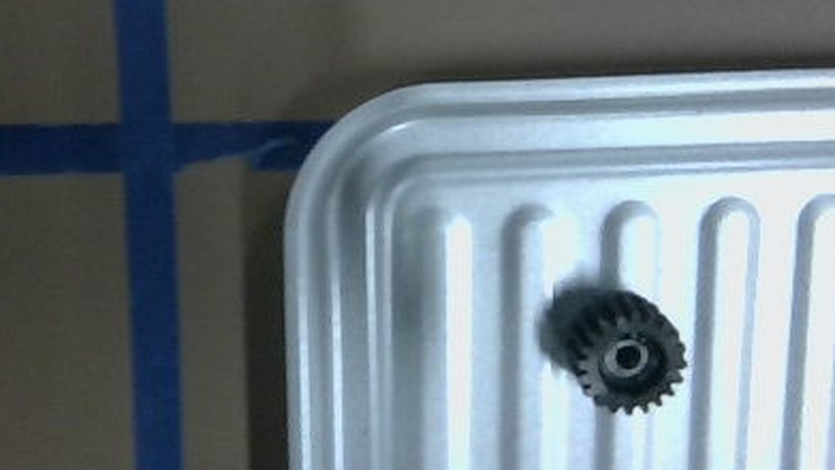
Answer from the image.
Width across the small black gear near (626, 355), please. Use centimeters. Approx. 2 cm
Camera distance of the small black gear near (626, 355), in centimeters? Approx. 19 cm
